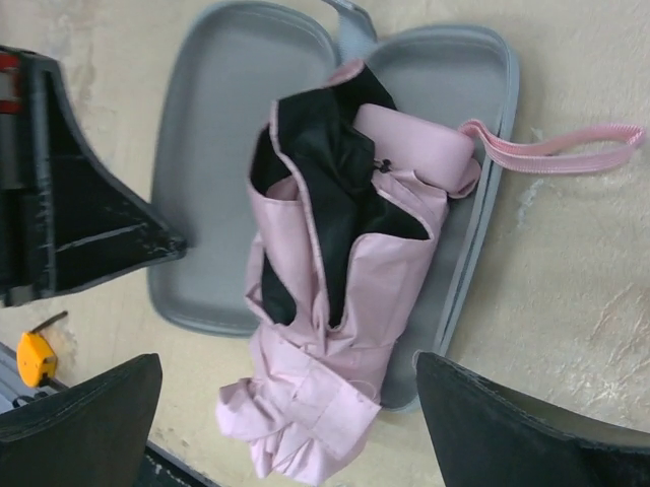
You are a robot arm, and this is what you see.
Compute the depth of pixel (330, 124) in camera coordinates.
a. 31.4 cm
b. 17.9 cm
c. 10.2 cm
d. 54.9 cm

b

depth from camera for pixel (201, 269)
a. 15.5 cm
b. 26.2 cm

b

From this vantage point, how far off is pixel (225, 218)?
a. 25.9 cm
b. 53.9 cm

a

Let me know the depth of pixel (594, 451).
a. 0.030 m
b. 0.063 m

b

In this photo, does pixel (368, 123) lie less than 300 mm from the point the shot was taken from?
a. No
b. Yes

b

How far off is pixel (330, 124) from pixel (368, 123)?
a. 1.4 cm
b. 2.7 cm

b

